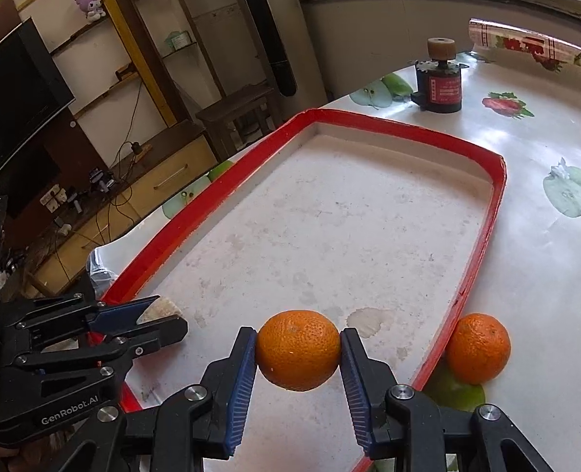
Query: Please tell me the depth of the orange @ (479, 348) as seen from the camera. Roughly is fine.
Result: I'd say 5 in.
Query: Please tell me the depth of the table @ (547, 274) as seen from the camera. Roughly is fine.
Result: I'd say 6 in.
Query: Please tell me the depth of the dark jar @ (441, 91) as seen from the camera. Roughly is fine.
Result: I'd say 11 in.
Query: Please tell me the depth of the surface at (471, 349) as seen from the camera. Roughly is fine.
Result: I'd say 5 in.
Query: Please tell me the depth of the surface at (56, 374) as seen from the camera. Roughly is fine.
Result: I'd say 4 in.
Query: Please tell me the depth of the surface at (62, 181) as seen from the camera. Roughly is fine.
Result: I'd say 61 in.
